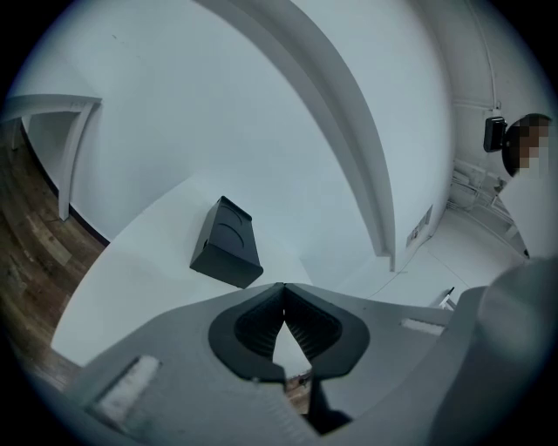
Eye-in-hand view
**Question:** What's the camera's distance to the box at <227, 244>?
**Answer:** 24.7 cm

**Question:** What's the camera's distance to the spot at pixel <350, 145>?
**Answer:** 54.1 cm

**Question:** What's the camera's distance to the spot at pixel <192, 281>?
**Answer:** 19.9 cm

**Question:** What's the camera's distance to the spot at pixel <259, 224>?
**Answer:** 64.3 cm

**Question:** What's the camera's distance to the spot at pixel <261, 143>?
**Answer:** 46.3 cm

